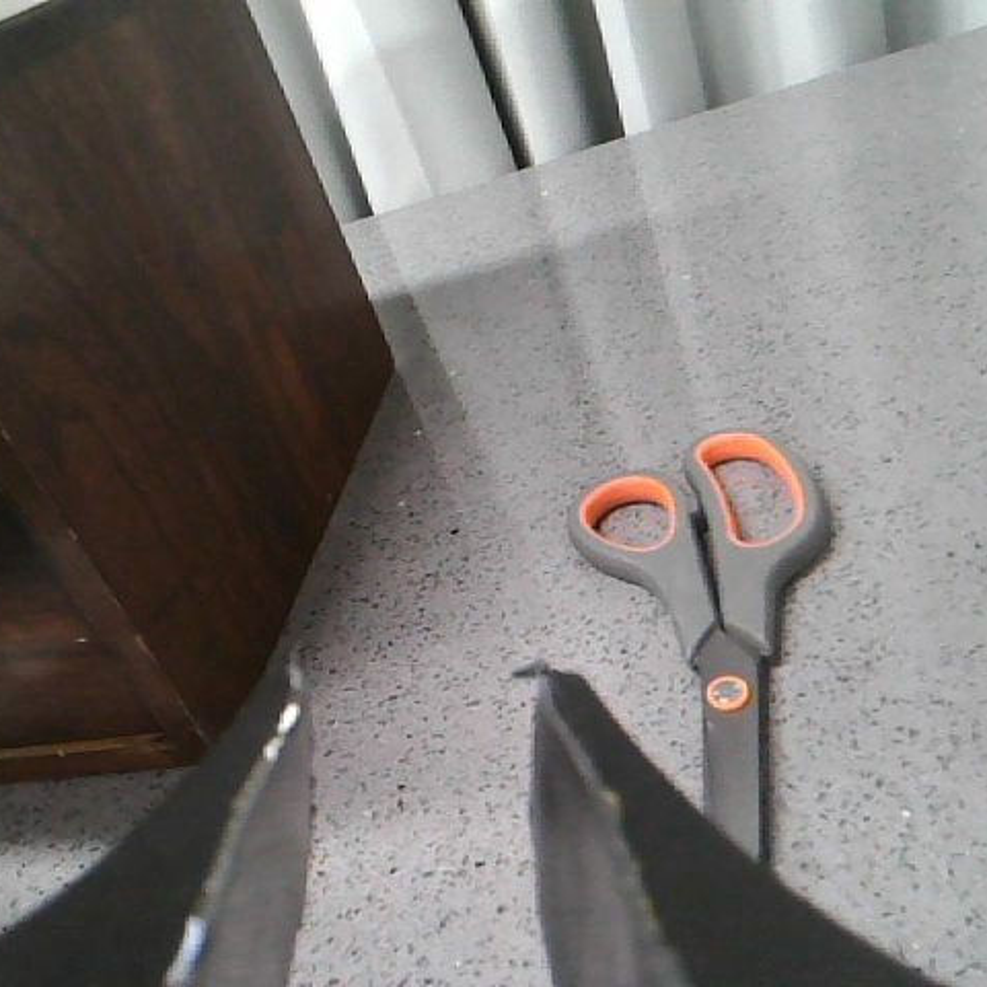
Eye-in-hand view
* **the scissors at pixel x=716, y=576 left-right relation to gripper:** Right
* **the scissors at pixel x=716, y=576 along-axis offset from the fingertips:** 167 millimeters
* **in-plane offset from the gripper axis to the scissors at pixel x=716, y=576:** Right: 89 millimeters, then down: 62 millimeters
